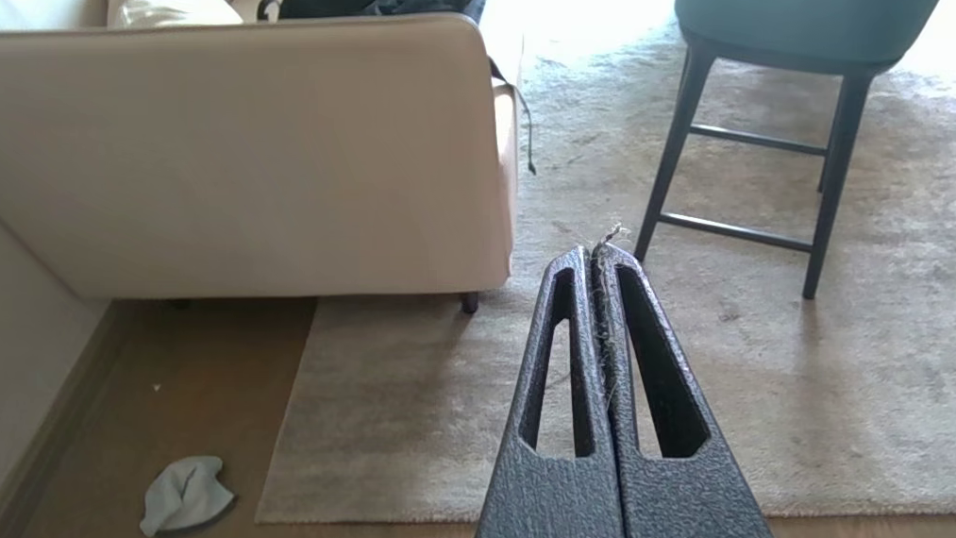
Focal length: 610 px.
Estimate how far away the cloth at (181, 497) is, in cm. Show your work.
True span ≈ 11.4 cm
Opposite edges: (169, 464), (193, 527)
Apparent span = √((193 - 169)² + (527 - 464)²) = 67 px
Depth = focal length × true span / apparent span = 610 × 11.4 / 67 = 103.8 cm
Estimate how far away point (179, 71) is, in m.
0.80
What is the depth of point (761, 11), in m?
0.92
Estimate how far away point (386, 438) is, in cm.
112.0
